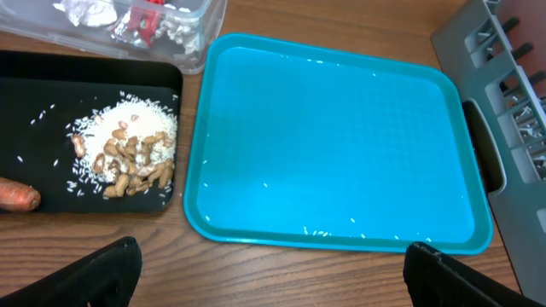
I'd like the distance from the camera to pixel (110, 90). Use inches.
It's 14.1 inches away.
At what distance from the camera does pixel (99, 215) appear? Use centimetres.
I'd estimate 30.4 centimetres.
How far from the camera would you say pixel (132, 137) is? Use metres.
I'd estimate 0.321 metres.
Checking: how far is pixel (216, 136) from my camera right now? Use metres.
0.363 metres or so.
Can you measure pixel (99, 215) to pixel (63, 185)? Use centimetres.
They're about 5.2 centimetres apart.
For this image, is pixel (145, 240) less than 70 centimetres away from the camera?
Yes
